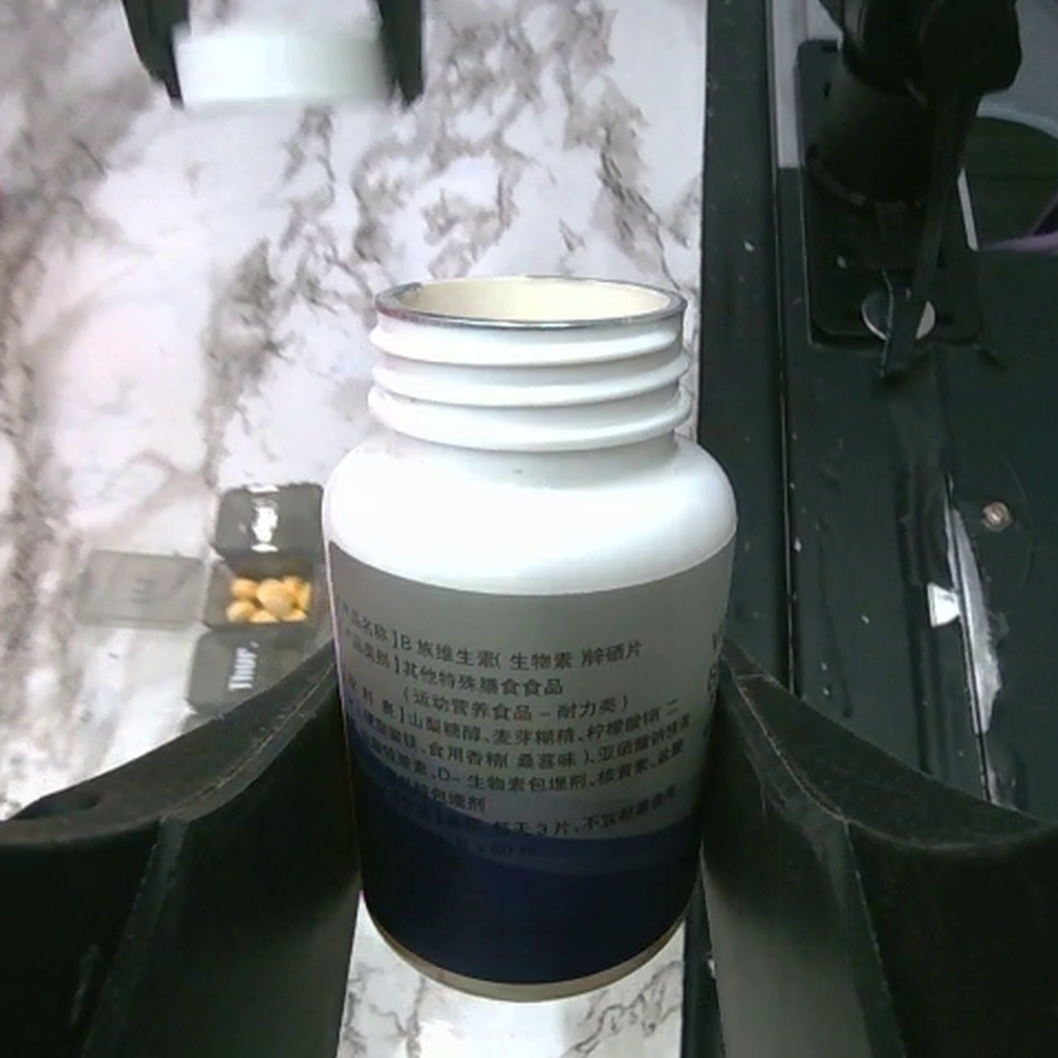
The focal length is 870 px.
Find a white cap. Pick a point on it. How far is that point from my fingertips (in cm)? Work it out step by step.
Where the fingertips would meet: at (537, 648), depth ≈ 14.9 cm
White cap: at (232, 65), depth ≈ 15.4 cm
Ahead = object depth − fingertip depth = 15.4 − 14.9 = 0.5 cm
Right of the fingertips ≈ -5.5 cm
Down from the fingertips ≈ -10.4 cm
Straight-line distance = √(ahead² + right² + down²) = √(0.5² + (-5.5)² + (-10.4)²) = 11.8 cm
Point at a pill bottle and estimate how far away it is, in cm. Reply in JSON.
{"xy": [532, 538], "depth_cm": 7.9}
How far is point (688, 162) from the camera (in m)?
0.422
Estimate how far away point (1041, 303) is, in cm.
36.9
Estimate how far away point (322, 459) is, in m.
0.351
